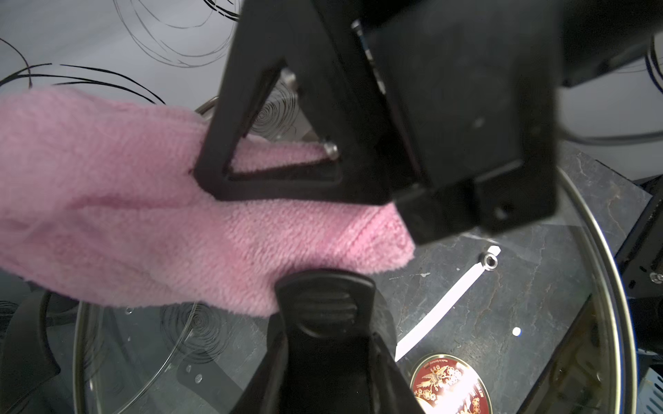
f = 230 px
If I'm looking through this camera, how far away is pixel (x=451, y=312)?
Its depth is about 35.8 centimeters.
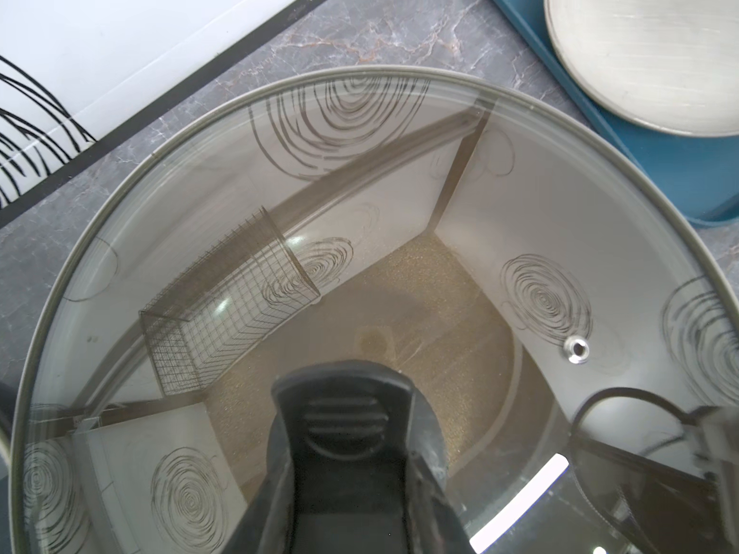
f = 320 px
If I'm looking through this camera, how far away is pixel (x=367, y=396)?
Its depth is about 7.9 centimeters.
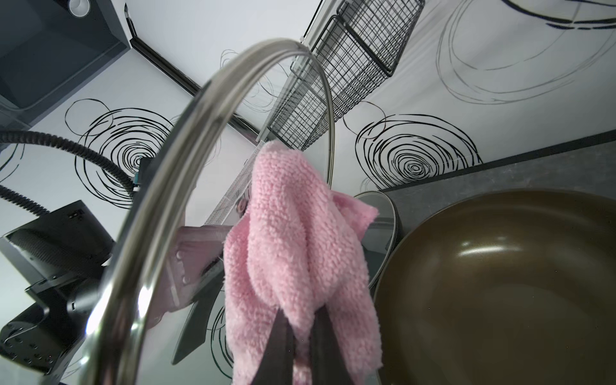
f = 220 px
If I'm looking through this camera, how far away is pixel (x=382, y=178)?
Its depth is about 70.1 centimeters.
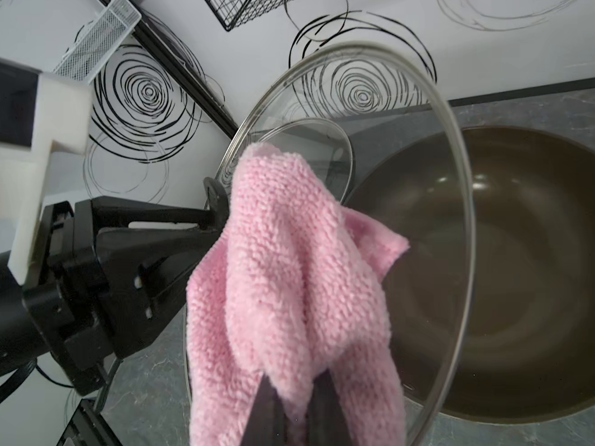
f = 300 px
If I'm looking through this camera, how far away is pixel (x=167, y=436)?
Its depth is about 51.8 centimeters.
